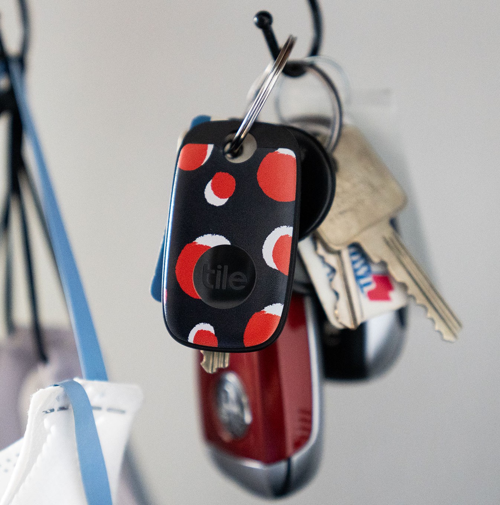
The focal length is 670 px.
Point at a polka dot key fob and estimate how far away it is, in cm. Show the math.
Location: (231, 238)
Endpoints: (218, 351), (239, 123)
Size in pixels = sqrt((239 - 218)^2 + (351 - 123)^2) = 229 px
Real size: about 5.5 cm
Distance from the camera = focal length * real size / size in pixels = 670 * 5.5 / 229 = 16.1 cm
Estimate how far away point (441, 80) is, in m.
0.21
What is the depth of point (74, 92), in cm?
27.9
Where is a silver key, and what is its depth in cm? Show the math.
Location: (373, 225)
Endpoints: (337, 145), (445, 339)
Size in pixels = sqrt((445 - 337)^2 + (339 - 145)^2) = 222 px
Real size: about 6.2 cm
Distance from the camera = focal length * real size / size in pixels = 670 * 6.2 / 222 = 18.7 cm
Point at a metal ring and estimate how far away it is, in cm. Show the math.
Location: (261, 97)
Endpoints: (230, 154), (293, 36)
Size in pixels = sqrt((293 - 230)^2 + (154 - 36)^2) = 134 px
Real size: about 3.2 cm
Distance from the camera = focal length * real size / size in pixels = 670 * 3.2 / 134 = 16.0 cm
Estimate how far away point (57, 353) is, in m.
0.25
